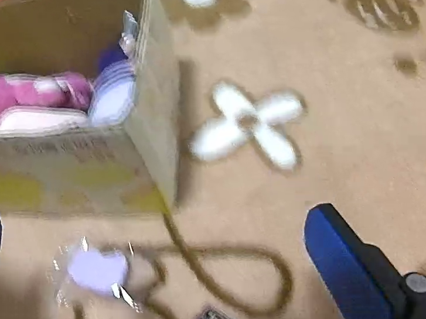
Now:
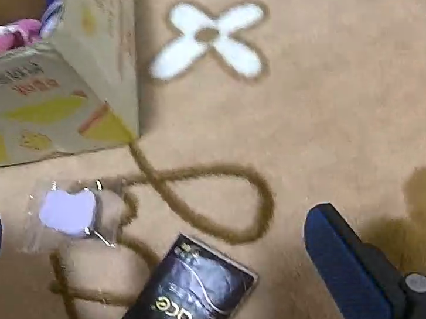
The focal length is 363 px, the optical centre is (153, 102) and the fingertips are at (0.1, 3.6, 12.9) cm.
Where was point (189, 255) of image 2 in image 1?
out of view
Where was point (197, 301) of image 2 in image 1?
out of view
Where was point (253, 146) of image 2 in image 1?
[280, 233]
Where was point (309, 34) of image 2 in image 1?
[341, 133]
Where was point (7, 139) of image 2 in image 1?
[46, 193]
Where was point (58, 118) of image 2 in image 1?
[104, 184]
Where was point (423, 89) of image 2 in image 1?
out of view
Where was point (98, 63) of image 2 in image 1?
[156, 144]
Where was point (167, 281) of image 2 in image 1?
out of view
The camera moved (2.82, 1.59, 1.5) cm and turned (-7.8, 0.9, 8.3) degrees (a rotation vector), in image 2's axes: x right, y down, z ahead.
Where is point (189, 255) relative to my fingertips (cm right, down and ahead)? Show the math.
In image 1: out of view, so can't triangulate
Depth ≈ 16.6 cm
Right of the camera ≈ 1.8 cm
Down from the camera ≈ 7.5 cm
From the fingertips = (right, down, depth) - fingertips = (1.8, 7.5, 16.6) - (0.1, 3.6, 12.9) = (1.7, 3.9, 3.7) cm
Between the fingers? no
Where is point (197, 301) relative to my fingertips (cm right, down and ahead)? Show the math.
In image 1: out of view, so can't triangulate
Depth ≈ 15.4 cm
Right of the camera ≈ 2.1 cm
Down from the camera ≈ 9.6 cm
From the fingertips = (right, down, depth) - fingertips = (2.1, 9.6, 15.4) - (0.1, 3.6, 12.9) = (2.0, 6.0, 2.5) cm
Between the fingers? no
